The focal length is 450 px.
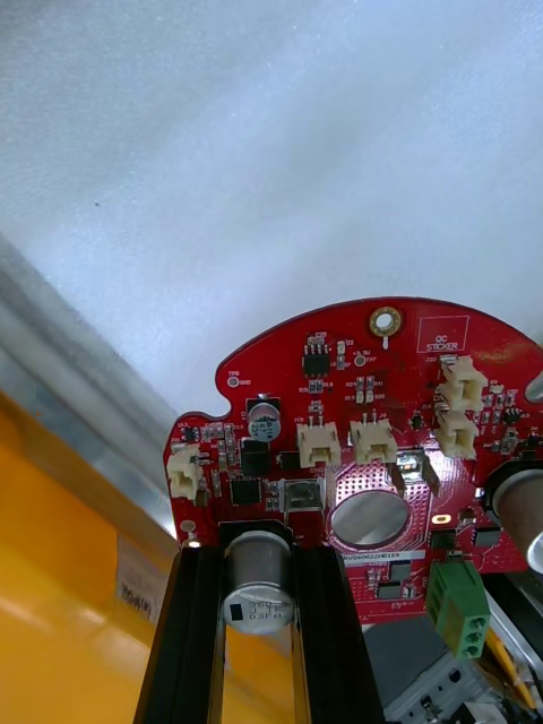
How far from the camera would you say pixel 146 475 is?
189 millimetres

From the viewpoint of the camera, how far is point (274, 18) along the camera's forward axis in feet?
0.486

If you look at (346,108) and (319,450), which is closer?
(319,450)

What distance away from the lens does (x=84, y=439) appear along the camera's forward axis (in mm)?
176

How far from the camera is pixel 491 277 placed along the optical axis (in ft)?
0.666

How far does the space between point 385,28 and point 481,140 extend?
0.192 feet

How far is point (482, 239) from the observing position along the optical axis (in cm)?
19.5

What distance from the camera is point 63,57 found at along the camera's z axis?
13.8cm

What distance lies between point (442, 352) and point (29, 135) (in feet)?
0.464

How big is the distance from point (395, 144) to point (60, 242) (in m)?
0.130

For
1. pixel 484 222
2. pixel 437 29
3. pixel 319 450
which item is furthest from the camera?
pixel 484 222

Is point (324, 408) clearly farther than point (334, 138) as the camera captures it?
No

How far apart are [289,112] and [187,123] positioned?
0.037 meters

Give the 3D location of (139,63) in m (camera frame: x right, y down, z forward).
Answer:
(-0.039, -0.094, 0.143)

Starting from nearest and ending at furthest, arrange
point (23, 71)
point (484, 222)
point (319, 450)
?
point (319, 450), point (23, 71), point (484, 222)

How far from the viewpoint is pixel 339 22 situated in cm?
15.3

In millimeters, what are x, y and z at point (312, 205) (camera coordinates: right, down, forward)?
(20, -56, 172)

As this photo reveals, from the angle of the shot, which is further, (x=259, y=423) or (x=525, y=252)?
(x=525, y=252)

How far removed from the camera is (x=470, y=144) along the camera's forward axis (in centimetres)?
17.8

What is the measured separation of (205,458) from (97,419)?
87mm

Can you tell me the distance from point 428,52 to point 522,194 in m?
0.073

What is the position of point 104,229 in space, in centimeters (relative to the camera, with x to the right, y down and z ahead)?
(-5.5, -4.3, 15.7)

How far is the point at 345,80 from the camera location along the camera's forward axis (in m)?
0.160
